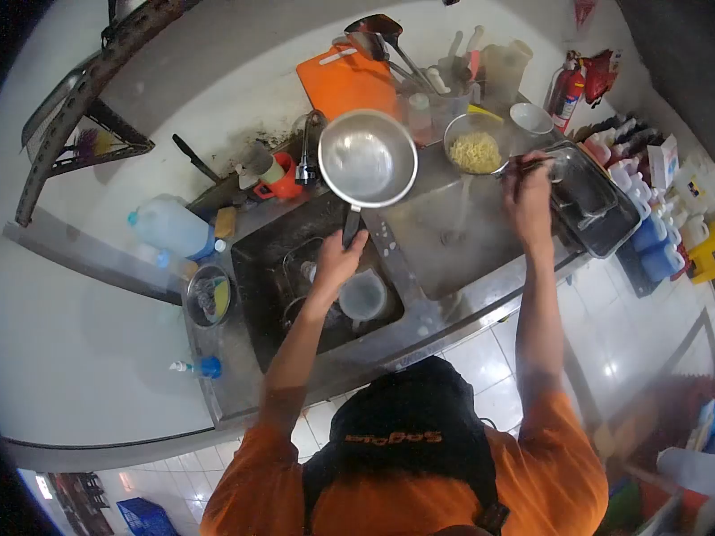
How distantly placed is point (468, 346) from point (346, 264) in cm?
110.1

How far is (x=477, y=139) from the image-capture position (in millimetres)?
489

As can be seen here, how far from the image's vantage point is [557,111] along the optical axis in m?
0.945

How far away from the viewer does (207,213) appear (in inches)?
34.75

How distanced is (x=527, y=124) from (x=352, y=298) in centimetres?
81.9

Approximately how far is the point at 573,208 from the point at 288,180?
0.868 metres

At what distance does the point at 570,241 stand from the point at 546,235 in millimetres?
414

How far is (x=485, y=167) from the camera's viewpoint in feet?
1.577

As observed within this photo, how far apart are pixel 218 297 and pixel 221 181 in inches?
15.07

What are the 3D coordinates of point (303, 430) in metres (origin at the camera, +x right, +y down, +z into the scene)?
(-0.369, 1.028, 1.514)

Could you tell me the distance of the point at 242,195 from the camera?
86.9 cm

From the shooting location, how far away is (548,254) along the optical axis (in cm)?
32.6

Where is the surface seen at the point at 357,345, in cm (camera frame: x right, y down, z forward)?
(-0.2, 19.8, 68.5)

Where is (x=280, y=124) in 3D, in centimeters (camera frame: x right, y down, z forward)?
(-25.0, -43.8, 74.6)

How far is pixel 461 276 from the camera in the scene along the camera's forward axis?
25.93 inches

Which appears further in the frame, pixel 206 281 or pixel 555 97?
pixel 555 97

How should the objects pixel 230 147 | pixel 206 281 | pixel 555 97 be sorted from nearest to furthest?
pixel 230 147
pixel 206 281
pixel 555 97

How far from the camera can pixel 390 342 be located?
0.665 metres

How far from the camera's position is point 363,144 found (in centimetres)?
55.3

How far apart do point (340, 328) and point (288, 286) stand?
303mm

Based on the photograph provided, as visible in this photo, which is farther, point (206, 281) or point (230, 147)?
point (206, 281)

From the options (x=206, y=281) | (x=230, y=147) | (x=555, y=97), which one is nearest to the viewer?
(x=230, y=147)
